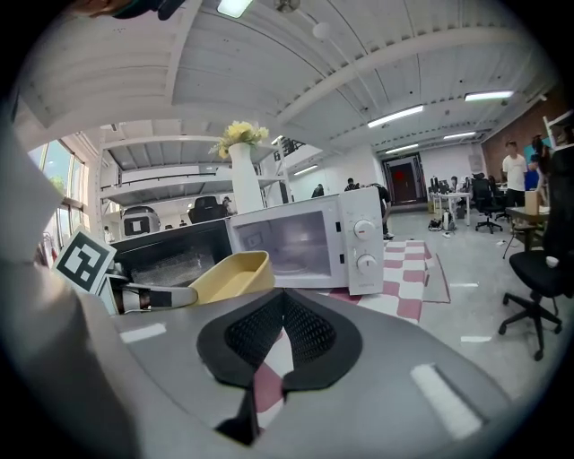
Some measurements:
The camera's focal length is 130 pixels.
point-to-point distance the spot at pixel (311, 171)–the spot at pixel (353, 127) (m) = 2.2
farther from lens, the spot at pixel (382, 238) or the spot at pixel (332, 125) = spot at pixel (332, 125)
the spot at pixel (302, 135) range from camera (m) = 2.9
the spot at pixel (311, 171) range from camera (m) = 4.9
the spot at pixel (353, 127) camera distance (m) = 2.9
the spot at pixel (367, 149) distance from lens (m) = 3.7
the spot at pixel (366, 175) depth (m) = 4.0
